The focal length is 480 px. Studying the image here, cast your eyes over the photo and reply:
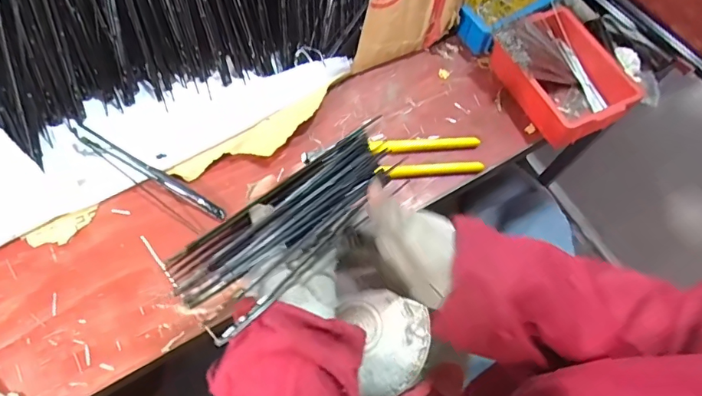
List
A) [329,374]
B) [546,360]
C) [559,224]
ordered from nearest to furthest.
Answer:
1. [329,374]
2. [546,360]
3. [559,224]

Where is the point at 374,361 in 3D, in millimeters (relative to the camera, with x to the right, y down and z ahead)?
(39, 276, 805)

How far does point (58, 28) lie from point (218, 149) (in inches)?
7.98

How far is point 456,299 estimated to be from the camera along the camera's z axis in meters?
0.357

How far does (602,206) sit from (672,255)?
15.3cm

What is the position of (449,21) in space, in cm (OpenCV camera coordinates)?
(11.4, -20.3, 55.2)

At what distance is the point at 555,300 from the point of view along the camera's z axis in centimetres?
34.5

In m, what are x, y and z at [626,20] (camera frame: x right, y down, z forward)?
(0.326, -0.210, 0.565)

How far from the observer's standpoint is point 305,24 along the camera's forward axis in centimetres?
53.6

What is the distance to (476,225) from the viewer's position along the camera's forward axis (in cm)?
36.2

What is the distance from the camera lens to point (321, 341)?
0.334m

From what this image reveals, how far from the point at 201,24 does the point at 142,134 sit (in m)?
0.139

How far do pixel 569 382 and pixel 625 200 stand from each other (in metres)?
0.729

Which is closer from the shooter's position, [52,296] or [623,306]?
[623,306]

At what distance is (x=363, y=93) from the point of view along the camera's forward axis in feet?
1.855

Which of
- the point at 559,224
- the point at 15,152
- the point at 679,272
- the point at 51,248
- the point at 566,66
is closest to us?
the point at 15,152

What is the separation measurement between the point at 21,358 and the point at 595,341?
0.511 metres

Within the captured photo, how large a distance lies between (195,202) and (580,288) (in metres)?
0.376

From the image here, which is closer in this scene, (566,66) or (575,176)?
(566,66)

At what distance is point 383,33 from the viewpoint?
0.537 meters

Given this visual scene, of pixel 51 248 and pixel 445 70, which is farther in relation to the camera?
pixel 445 70

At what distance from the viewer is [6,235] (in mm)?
493

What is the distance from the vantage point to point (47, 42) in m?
0.501
